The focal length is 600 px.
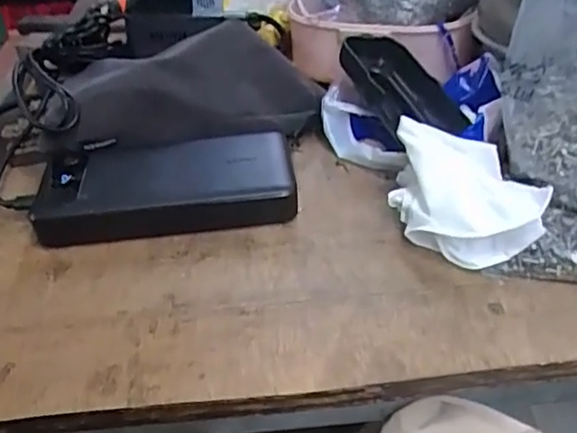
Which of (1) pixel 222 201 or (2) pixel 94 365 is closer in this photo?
(2) pixel 94 365

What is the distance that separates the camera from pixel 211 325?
302 mm

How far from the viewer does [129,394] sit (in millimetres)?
271

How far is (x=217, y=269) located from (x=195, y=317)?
0.117ft

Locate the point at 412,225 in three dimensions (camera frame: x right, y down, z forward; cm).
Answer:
(6.7, 0.5, 33.0)

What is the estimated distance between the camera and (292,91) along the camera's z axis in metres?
0.438

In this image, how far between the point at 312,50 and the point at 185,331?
29.5cm

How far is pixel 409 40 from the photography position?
430mm

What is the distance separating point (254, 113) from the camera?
41.7 cm

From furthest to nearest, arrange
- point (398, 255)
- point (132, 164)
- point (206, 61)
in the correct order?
1. point (206, 61)
2. point (132, 164)
3. point (398, 255)

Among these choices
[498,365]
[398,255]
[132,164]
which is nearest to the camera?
[498,365]

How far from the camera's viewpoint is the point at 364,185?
0.386 m

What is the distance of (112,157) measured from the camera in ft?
1.288

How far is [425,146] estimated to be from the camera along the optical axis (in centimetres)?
33.7

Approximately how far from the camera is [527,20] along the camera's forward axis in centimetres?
32.5

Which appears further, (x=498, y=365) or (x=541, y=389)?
(x=541, y=389)

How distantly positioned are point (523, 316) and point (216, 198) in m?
0.174

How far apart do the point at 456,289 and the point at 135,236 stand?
0.185 meters

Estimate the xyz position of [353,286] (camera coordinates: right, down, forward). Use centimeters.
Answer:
(3.4, 3.7, 31.7)

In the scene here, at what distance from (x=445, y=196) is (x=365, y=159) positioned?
83mm

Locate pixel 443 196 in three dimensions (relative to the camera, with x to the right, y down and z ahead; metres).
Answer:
(0.082, -0.011, 0.324)

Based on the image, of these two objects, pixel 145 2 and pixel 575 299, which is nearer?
pixel 575 299

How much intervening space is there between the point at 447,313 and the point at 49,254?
0.230m
